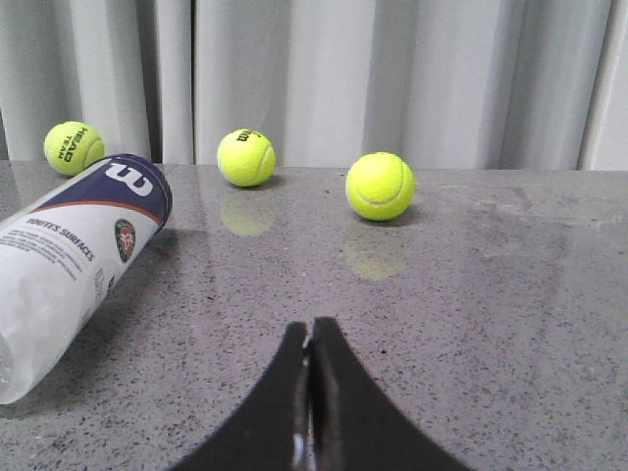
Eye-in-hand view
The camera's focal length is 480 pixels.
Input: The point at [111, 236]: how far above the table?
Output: around 5.1 centimeters
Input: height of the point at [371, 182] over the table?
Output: around 4.5 centimeters
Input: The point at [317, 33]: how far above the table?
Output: around 17.0 centimeters
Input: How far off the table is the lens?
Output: around 17.3 centimeters
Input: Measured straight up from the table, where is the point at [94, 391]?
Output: around 0.0 centimeters
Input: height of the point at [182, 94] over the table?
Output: around 9.3 centimeters
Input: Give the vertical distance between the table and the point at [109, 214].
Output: around 6.1 centimeters
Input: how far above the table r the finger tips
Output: around 10.0 centimeters
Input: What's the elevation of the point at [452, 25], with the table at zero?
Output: around 18.1 centimeters
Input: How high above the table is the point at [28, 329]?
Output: around 4.3 centimeters
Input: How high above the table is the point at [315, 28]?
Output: around 17.6 centimeters
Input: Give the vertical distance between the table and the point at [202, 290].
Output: around 0.0 centimeters
